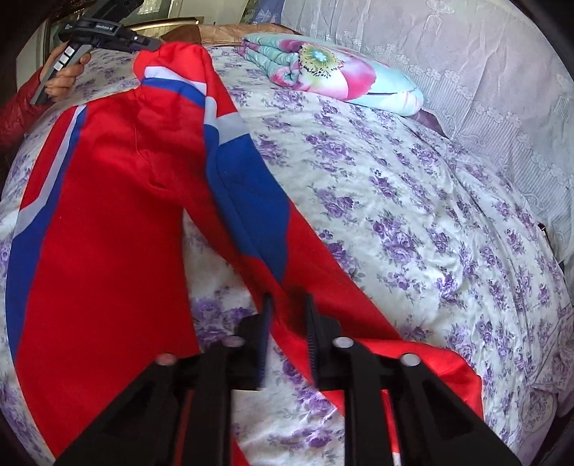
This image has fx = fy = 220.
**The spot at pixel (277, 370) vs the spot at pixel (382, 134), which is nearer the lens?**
The spot at pixel (277, 370).

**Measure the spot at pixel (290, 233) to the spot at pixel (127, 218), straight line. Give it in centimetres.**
12.5 cm.

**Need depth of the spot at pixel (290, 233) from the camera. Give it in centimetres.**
15.6 cm.

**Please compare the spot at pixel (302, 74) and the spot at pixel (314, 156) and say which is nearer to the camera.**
The spot at pixel (314, 156).

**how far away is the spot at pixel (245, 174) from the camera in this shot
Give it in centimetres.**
16.7 cm.

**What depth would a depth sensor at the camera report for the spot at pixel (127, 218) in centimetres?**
13.3 cm.

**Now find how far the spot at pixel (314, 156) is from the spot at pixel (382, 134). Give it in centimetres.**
25.0 cm.

